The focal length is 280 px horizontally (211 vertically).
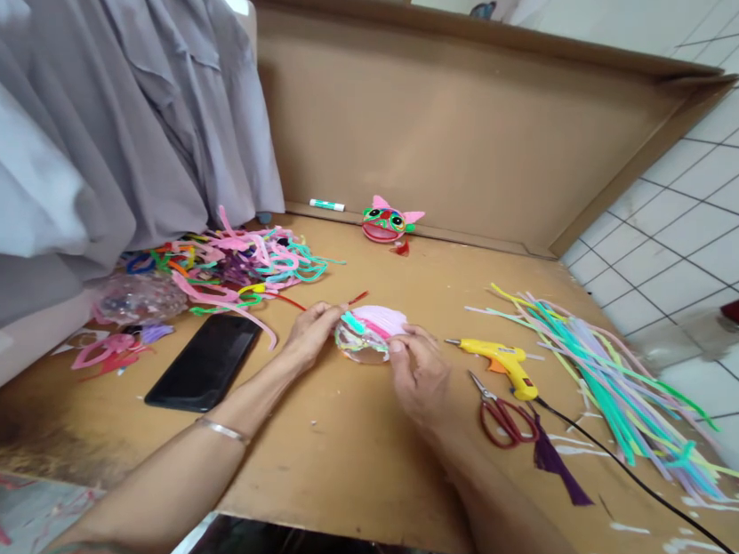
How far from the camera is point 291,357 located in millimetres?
302

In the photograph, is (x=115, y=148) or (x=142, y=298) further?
(x=142, y=298)

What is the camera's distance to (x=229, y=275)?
444 millimetres

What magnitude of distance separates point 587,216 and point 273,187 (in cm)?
79.4

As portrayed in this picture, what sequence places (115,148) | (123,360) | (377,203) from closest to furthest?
(115,148) < (123,360) < (377,203)

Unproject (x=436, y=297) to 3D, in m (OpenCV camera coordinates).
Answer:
(0.134, 0.057, 0.566)

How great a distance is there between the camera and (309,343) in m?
0.313

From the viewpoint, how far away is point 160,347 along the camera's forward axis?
1.159 feet

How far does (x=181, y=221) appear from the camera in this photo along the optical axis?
0.411 m

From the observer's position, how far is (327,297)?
0.502 m

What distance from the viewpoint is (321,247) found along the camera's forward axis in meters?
0.656

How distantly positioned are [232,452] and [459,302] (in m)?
0.474

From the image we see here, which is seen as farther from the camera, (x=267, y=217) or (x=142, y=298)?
(x=267, y=217)

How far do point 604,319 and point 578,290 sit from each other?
0.111 m

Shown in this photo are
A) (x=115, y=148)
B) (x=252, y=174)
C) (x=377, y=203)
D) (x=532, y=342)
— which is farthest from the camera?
(x=377, y=203)

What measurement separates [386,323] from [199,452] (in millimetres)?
246

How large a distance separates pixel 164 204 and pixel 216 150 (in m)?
0.133

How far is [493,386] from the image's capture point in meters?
0.397

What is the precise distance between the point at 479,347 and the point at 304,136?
0.739 metres

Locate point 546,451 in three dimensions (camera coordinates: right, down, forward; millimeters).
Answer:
(216, 284, 339)

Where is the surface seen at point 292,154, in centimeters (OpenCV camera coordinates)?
(-20.0, -41.6, 73.2)

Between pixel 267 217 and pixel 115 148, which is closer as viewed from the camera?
pixel 115 148

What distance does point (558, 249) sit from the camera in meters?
0.836
